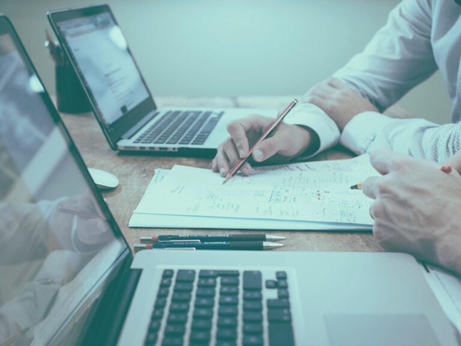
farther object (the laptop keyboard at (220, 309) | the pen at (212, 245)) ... pen
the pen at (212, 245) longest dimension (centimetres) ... 13.2
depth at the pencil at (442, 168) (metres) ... 0.561
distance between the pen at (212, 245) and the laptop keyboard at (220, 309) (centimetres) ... 9.5
